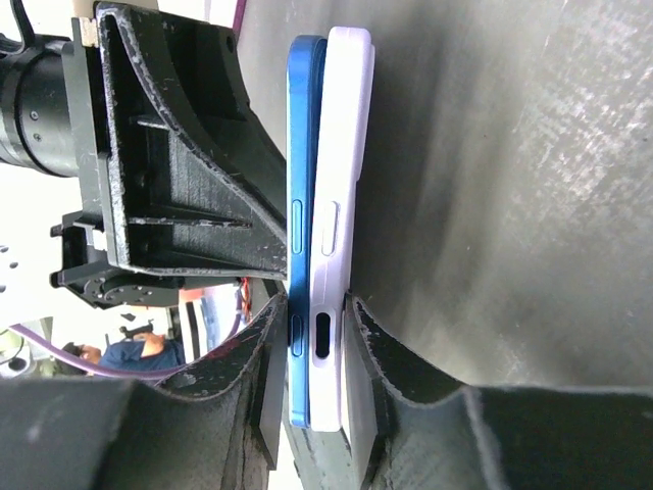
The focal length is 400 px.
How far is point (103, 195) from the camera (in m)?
0.156
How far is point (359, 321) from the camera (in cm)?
11.3
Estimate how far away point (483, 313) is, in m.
0.127
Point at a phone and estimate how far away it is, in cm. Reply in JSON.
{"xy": [350, 50], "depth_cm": 11.0}
